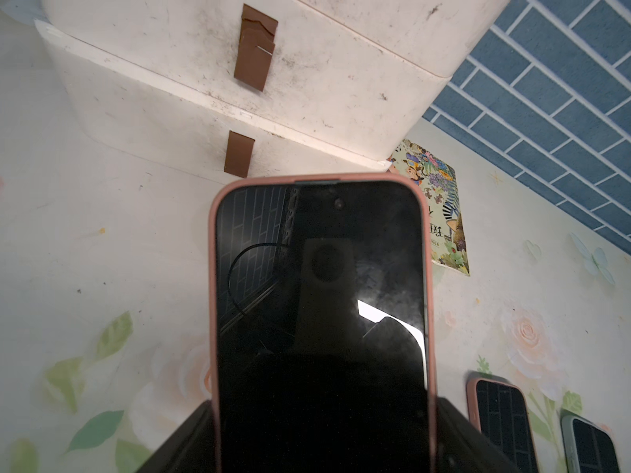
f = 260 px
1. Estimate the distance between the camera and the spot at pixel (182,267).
218 mm
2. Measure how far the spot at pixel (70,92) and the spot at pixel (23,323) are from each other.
155 mm
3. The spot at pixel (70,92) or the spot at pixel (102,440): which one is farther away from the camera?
the spot at pixel (70,92)
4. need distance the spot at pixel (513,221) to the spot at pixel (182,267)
512 mm
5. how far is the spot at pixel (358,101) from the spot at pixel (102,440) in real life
268 mm
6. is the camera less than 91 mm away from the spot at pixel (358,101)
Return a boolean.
false
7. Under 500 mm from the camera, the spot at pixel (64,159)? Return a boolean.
true
